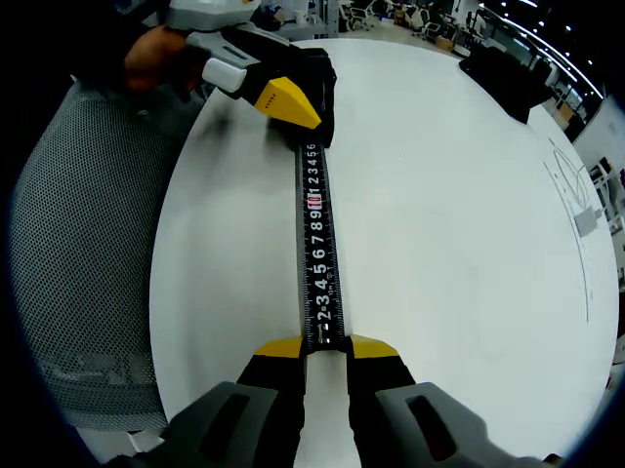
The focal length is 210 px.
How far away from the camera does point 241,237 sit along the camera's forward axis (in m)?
0.152

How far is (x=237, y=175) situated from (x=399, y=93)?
0.239 metres

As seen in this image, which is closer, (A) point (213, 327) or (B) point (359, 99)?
(A) point (213, 327)

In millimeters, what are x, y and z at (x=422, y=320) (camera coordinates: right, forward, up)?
(71, 125, -56)

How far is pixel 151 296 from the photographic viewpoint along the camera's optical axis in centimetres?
13.6

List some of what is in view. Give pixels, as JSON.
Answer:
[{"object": "grey mesh chair", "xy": [87, 243]}]

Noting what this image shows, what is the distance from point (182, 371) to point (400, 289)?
18.4cm

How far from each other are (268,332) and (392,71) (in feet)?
1.310

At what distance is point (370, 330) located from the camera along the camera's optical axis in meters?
0.125

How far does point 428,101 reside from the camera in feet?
0.701

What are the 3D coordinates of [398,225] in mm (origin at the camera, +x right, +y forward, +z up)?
(59, 150, 11)

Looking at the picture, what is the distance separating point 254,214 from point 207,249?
0.158 ft

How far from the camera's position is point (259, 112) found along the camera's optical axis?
209 millimetres

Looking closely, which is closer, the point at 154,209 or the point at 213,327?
the point at 213,327

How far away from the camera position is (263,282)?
13.9cm

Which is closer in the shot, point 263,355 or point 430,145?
point 263,355

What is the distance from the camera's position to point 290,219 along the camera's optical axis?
0.155 metres

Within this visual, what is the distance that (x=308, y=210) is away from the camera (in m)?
0.141
